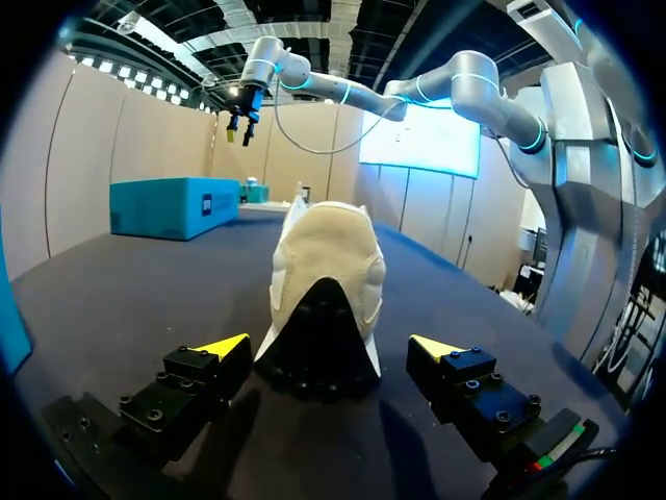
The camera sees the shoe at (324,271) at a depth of 10.9 centimetres.
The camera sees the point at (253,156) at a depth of 230.2 centimetres.
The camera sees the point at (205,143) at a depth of 224.4 centimetres.
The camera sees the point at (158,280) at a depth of 23.2 centimetres.
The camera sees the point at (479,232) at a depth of 216.9 centimetres.
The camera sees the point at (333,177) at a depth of 222.7 centimetres.
